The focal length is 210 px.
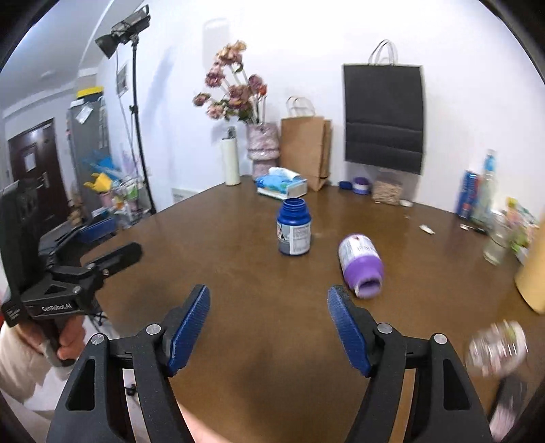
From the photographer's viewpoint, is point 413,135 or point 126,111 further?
point 126,111

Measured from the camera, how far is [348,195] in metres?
0.670

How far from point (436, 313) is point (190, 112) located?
1328 millimetres

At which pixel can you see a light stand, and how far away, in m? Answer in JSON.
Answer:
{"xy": [134, 106], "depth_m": 0.723}

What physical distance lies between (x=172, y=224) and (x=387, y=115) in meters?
0.677

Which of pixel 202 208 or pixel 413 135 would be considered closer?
pixel 413 135

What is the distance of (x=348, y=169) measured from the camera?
714 millimetres

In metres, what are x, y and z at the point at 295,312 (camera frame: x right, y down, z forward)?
(0.037, 0.113, 0.273)

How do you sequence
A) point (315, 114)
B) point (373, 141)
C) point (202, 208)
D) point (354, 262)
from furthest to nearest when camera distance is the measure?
point (315, 114) → point (202, 208) → point (373, 141) → point (354, 262)

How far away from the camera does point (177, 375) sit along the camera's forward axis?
186 mm

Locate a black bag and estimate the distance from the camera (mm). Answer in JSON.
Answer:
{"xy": [383, 119], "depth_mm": 464}

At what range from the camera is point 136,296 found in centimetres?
29.9

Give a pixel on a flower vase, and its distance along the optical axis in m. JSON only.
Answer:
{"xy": [262, 153], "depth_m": 0.758}

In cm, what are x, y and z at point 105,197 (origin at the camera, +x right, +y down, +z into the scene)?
(-185.3, -38.0, 181.8)

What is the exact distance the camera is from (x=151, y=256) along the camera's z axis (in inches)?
16.04

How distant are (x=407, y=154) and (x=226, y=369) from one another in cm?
62.5

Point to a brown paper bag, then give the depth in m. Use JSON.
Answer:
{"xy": [307, 150], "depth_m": 0.687}

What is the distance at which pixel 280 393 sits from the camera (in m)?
0.172

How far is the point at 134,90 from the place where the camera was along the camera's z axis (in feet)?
2.261

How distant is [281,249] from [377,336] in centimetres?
32.6

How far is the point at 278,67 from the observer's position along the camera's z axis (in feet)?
2.130

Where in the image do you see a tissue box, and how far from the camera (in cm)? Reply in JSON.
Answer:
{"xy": [281, 184], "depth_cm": 61.7}
